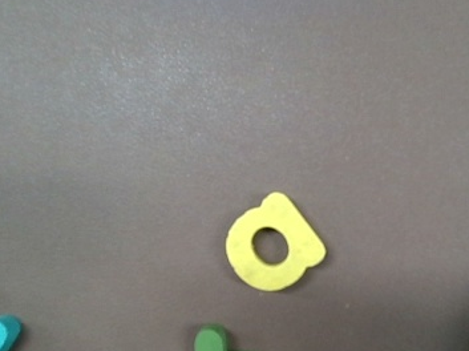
Could a parallel gripper set to 5.8 cm close around the yellow holed letter at 277,214? True or false?
True
Find the distance between the yellow holed letter at 277,214 and the camera. Use cm.
15.0
